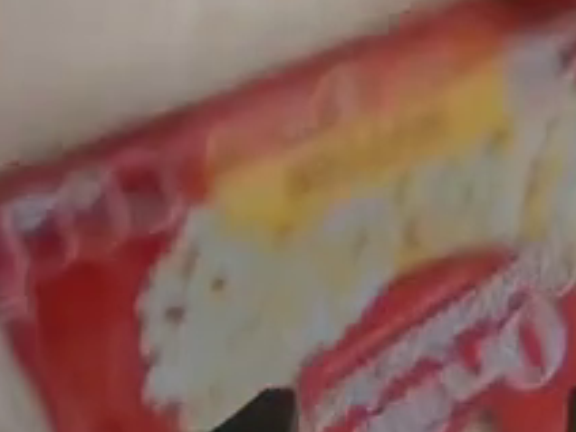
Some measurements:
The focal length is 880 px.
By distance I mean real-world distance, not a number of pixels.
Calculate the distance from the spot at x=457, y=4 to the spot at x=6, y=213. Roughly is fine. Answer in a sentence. I'd say 4 in.
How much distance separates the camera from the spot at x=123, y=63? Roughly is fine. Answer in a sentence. Its depth is about 7 in.
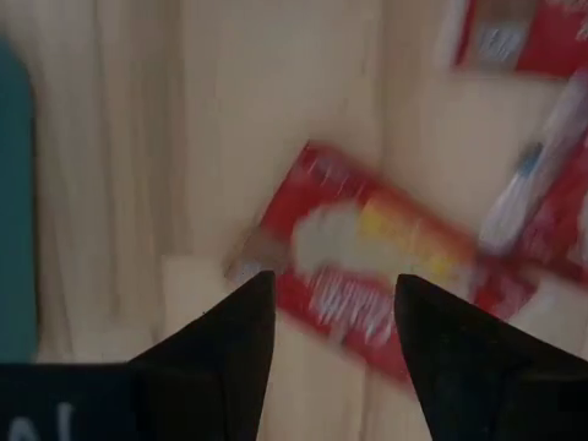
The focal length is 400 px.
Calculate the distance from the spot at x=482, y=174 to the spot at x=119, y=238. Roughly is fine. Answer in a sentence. I'd say 9 in.
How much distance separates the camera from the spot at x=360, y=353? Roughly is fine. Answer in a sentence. Its depth is about 10 in.
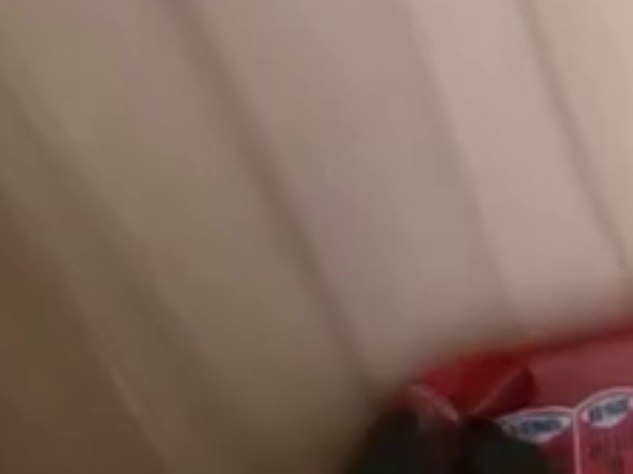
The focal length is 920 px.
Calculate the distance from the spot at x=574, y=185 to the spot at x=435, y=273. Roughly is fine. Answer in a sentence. I'd say 1 in.
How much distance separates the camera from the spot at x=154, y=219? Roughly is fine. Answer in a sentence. Its depth is about 4 in.
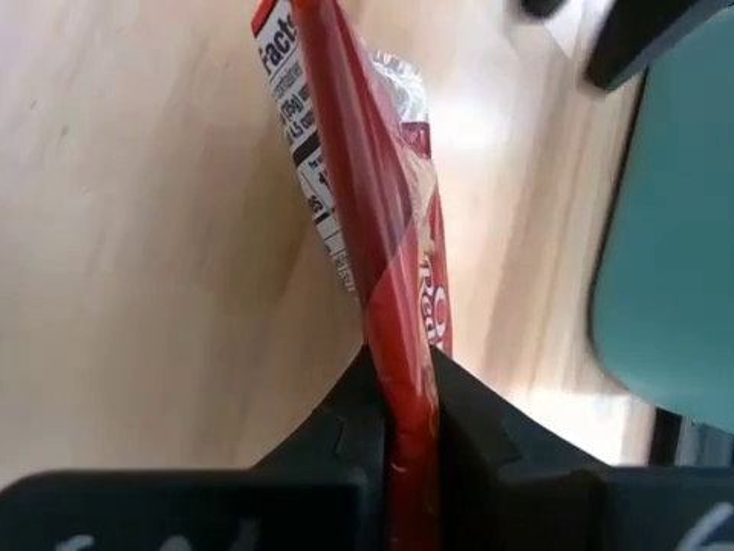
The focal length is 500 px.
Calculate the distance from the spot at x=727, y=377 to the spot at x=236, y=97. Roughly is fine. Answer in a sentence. I'd say 10 in.
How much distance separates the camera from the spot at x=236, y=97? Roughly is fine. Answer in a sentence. Its depth is about 5 in.
